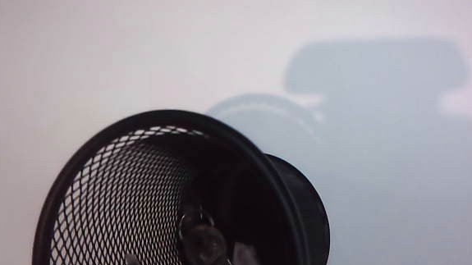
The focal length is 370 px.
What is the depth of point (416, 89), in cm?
18.5
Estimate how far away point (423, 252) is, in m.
0.170
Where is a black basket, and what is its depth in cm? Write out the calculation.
Pixel: (138, 213)
Endpoints: (40, 215), (326, 215)
Size in pixels = 326 - 40 = 286 px
Real size ~ 12.9 cm
Distance from the camera = focal length * real size / size in pixels = 370 * 12.9 / 286 = 16.7 cm
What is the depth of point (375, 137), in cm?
18.8
